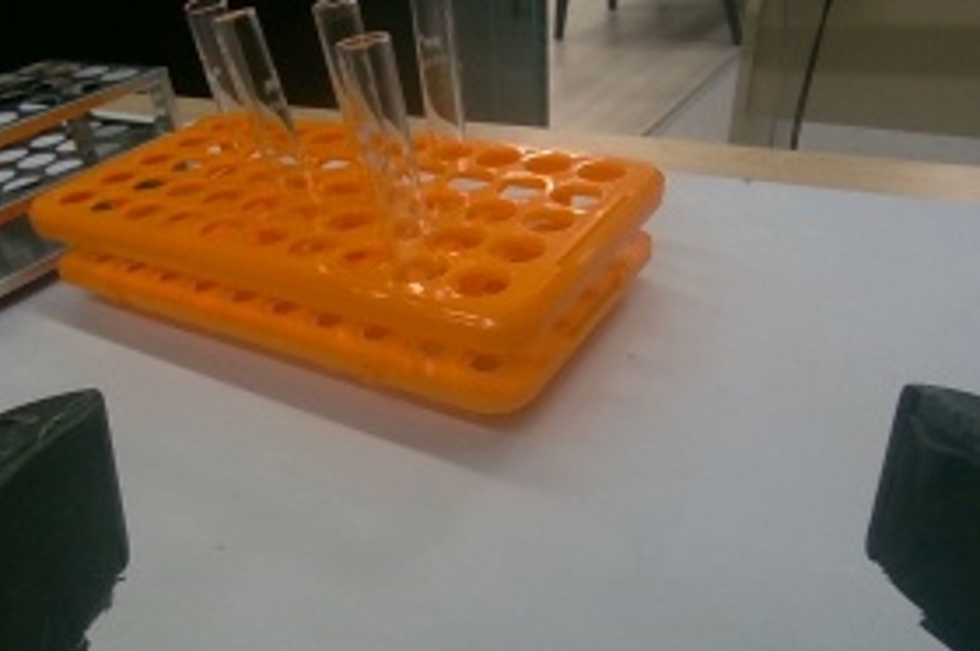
[request] In a list sorted by increasing x-coordinate, would an object exactly at the image centre come after or before the test tube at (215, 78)?
(a) after (b) before
[reply] a
[request] After spinning the image half a turn, is the test tube on the left-hand side?
(a) yes (b) no
[reply] b
